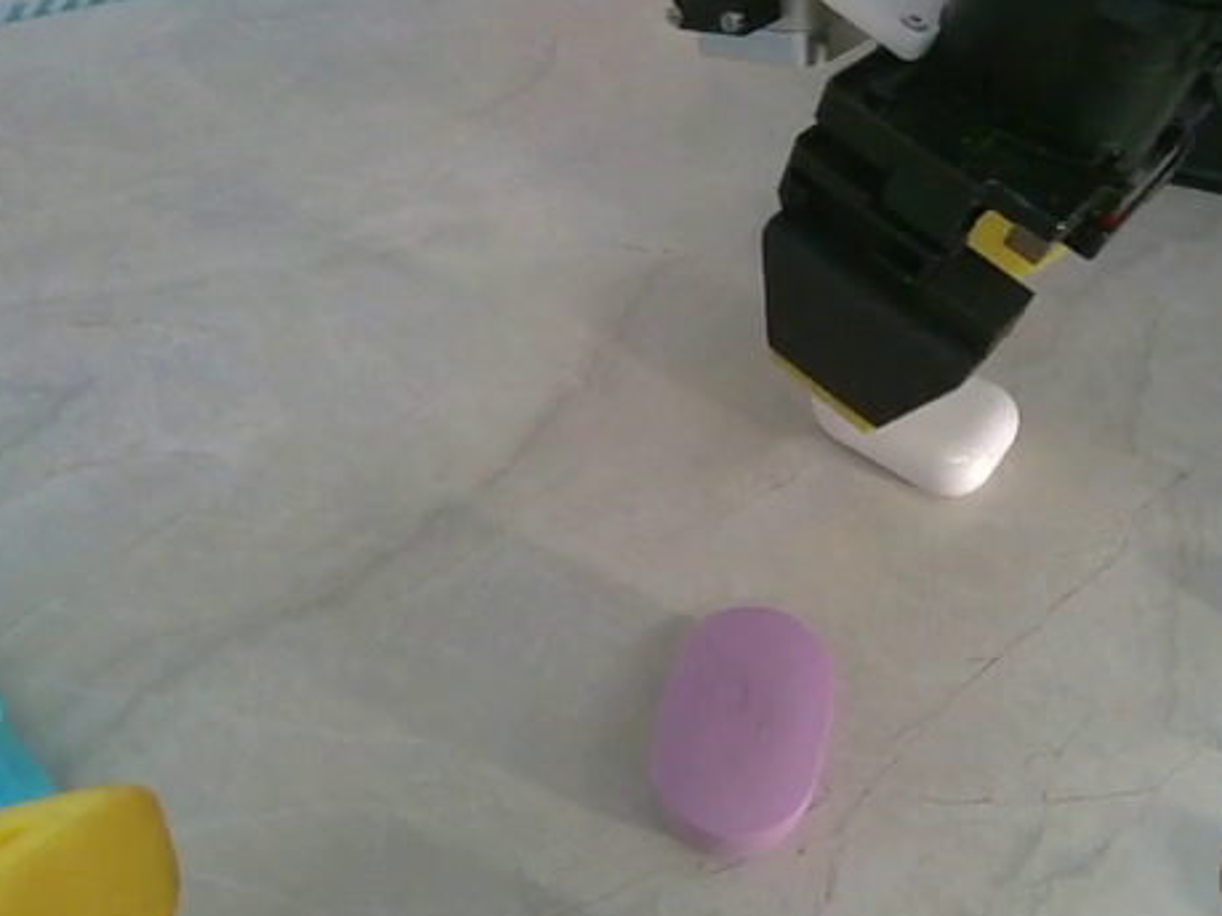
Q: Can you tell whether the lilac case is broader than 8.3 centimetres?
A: No.
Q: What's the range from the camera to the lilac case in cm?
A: 25 centimetres.
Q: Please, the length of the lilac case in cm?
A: 6 centimetres.
